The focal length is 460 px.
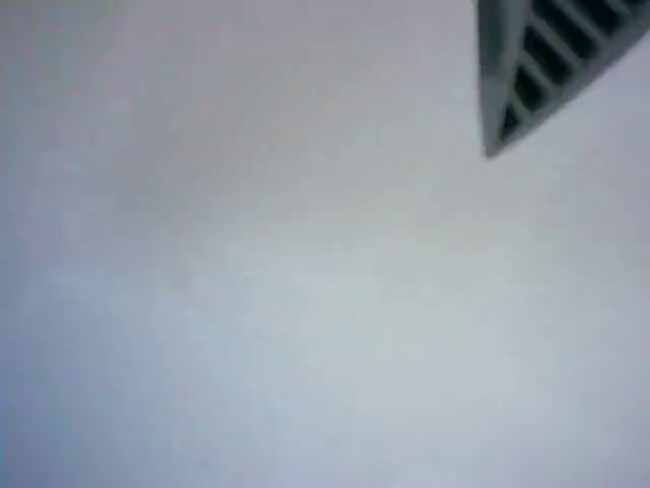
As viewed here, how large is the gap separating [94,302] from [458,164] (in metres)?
0.14

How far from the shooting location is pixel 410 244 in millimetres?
165

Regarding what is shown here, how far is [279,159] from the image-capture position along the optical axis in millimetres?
174

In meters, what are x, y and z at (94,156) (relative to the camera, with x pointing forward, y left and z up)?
(0.175, 0.087, 0.033)

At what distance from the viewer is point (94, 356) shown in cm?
15.7

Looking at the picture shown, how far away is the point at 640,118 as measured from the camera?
0.17 metres

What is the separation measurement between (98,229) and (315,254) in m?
0.08

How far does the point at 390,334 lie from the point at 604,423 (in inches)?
2.93

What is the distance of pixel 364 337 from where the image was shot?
0.16m

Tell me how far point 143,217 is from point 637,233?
7.05 inches

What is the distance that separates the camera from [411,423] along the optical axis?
0.495ft

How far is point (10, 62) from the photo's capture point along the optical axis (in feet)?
0.60

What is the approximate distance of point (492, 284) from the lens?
0.530 feet

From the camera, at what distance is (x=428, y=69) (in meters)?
0.18

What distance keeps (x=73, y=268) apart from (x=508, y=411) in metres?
0.16

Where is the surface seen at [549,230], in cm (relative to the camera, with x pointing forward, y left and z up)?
(16.6, -8.1, 0.5)

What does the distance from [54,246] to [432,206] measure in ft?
0.45

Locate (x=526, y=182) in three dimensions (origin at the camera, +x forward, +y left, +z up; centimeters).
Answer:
(17.0, -7.5, 2.3)
